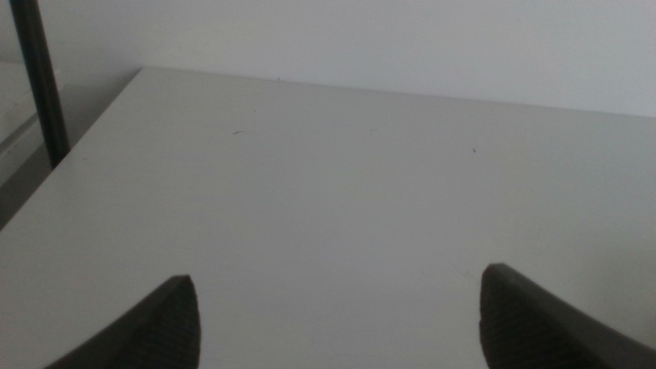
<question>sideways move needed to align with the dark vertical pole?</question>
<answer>It's 9.5 inches to the left.</answer>
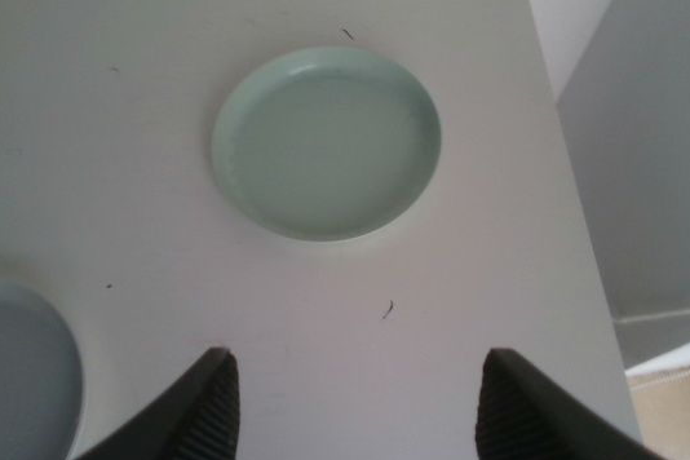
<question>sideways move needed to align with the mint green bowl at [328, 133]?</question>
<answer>It's 0.2 inches to the left.</answer>
